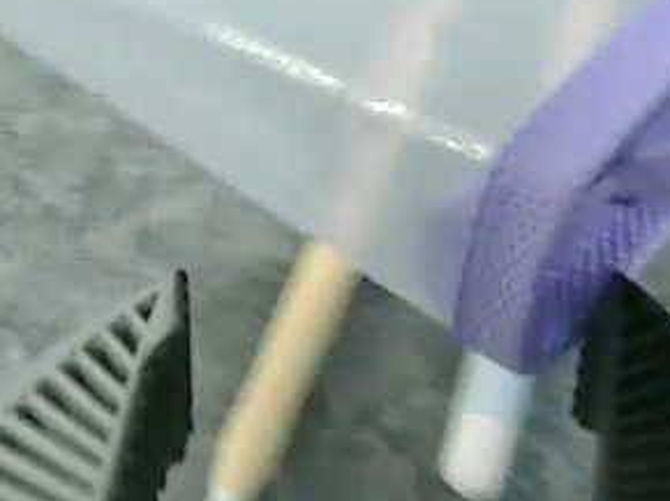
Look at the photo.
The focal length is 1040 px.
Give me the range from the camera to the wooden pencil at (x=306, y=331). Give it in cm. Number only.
22.1
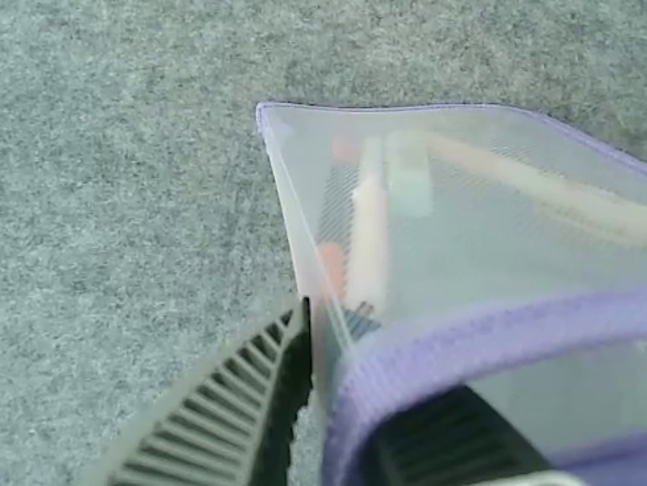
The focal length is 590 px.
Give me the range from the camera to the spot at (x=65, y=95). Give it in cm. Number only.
29.8
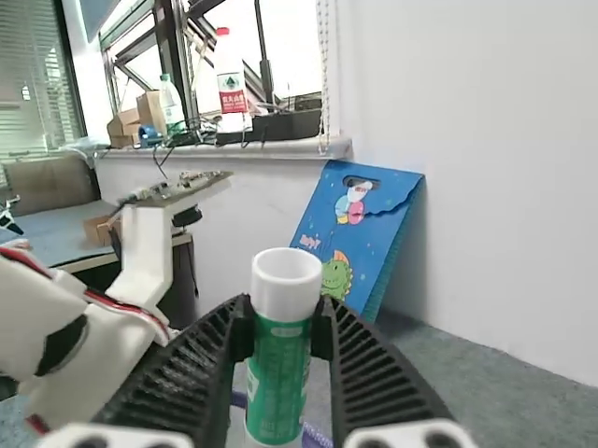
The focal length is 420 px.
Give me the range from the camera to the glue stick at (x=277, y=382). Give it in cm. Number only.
12.6
